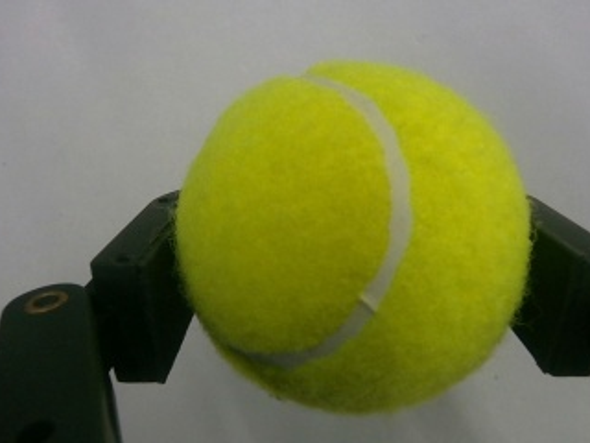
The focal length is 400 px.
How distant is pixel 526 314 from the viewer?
0.08 metres

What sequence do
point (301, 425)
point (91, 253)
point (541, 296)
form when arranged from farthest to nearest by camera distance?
point (91, 253)
point (301, 425)
point (541, 296)

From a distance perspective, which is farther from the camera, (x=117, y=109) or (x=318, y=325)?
(x=117, y=109)

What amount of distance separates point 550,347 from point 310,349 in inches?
1.95

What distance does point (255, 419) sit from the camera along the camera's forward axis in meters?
0.14

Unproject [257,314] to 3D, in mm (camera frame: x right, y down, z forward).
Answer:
(-6, 15, 64)

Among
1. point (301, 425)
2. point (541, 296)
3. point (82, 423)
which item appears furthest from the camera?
point (301, 425)

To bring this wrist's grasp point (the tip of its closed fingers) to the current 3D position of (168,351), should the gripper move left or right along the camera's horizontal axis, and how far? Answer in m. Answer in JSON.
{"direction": "left", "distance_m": 0.038}

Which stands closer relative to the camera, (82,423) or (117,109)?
(82,423)

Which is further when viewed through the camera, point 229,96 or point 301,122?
point 229,96

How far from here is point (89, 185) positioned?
169 millimetres

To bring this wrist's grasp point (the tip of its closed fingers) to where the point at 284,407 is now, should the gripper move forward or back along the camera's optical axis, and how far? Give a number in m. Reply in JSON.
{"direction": "forward", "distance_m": 0.028}

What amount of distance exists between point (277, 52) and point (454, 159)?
0.14m

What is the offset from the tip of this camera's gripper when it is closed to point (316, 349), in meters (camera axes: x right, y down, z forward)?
(-0.010, 0.013, -0.050)

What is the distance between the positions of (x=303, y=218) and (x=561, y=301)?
2.04 inches

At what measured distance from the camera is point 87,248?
0.16 metres

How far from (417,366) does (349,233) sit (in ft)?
0.08

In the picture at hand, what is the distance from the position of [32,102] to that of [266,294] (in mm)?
175

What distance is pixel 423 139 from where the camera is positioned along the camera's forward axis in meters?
0.06

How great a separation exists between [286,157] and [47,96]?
16.6cm

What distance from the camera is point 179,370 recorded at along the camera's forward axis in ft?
0.48

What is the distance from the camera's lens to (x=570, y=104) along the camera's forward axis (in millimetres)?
158

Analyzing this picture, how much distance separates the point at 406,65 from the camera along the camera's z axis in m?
0.17

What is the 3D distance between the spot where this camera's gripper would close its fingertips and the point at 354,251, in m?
0.05

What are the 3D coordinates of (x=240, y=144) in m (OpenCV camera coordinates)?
(-0.009, -0.013, 0.068)

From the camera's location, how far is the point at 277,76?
6.83 inches

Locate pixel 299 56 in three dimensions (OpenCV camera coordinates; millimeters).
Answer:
(2, -72, 175)
